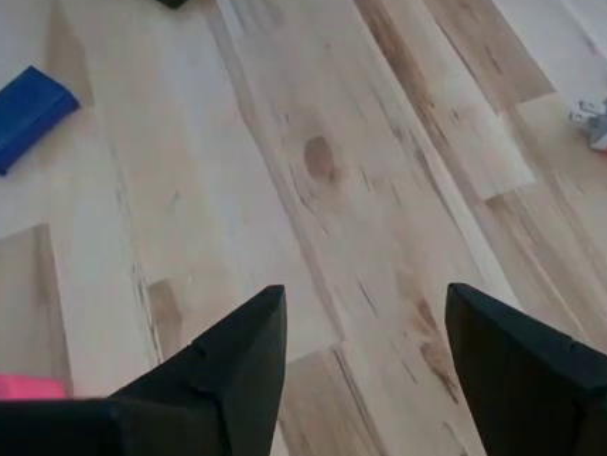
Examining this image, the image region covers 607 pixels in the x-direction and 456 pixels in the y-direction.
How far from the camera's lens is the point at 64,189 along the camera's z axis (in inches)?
10.70

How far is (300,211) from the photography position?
255 mm

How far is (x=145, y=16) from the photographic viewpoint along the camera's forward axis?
1.048 feet

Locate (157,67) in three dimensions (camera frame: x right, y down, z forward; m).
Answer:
(-0.094, -0.104, 0.301)

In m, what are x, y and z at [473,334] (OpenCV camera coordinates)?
(0.033, 0.021, 0.088)

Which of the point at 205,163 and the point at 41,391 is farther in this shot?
the point at 205,163

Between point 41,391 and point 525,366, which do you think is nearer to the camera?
point 525,366

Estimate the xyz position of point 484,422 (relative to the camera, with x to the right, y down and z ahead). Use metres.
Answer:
(0.034, 0.037, 0.085)

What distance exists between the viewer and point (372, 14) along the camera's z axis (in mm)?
305

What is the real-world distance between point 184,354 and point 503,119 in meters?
0.253

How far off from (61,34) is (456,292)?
32.9cm

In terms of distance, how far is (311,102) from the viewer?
28.2cm

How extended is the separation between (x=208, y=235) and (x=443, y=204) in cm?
13.0

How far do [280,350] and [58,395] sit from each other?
0.584 feet

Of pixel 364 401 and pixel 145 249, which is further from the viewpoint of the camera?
pixel 145 249

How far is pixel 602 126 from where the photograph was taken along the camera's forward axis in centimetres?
24.2

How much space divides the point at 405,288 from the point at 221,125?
14.6cm

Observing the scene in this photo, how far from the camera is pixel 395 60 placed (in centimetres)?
28.9

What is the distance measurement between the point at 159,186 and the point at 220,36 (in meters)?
0.115

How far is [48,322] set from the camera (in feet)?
0.796

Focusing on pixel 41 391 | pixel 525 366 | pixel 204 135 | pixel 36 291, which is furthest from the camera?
pixel 204 135

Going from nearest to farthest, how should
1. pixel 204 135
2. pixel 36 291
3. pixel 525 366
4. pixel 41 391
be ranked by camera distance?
pixel 525 366
pixel 41 391
pixel 36 291
pixel 204 135

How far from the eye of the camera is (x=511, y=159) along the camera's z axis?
0.841ft
